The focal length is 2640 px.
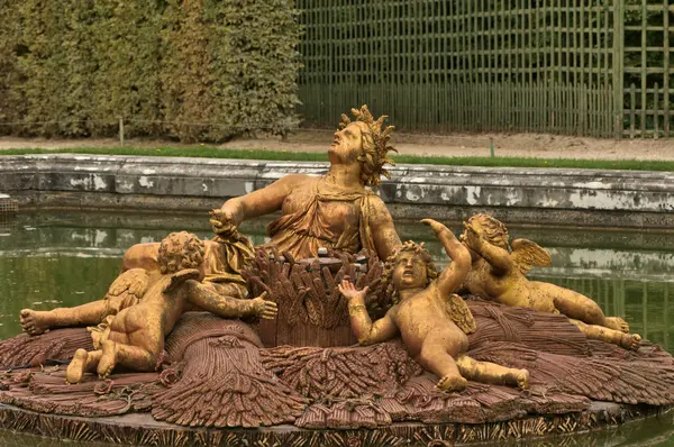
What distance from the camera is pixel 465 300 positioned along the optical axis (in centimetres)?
1445

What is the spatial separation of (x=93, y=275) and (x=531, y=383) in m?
8.09

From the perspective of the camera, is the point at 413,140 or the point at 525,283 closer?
the point at 525,283

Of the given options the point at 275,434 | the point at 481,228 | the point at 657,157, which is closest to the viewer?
the point at 275,434

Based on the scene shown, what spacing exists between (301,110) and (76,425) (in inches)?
948

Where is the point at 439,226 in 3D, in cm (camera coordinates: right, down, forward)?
(52, 1, 1347)

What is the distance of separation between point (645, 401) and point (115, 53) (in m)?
21.6

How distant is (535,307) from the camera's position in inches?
569

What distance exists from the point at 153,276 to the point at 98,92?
21241 millimetres

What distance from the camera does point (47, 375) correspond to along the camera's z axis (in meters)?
13.3

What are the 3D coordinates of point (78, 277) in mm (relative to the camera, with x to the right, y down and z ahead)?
(-2006, 422, 20458)

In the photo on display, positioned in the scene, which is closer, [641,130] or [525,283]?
[525,283]

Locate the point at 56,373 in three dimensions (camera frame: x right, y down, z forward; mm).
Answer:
(-1425, 762, 13427)

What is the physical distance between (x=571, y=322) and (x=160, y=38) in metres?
19.8

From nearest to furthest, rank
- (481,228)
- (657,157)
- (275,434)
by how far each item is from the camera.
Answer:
(275,434)
(481,228)
(657,157)

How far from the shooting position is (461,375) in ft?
42.0

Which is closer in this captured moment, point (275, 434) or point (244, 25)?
point (275, 434)

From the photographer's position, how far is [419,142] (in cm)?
3342

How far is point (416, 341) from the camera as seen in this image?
13.1m

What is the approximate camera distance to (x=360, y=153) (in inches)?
574

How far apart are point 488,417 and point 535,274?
782 centimetres

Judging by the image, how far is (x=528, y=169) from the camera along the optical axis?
2460 cm

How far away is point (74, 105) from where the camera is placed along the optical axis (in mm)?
35238
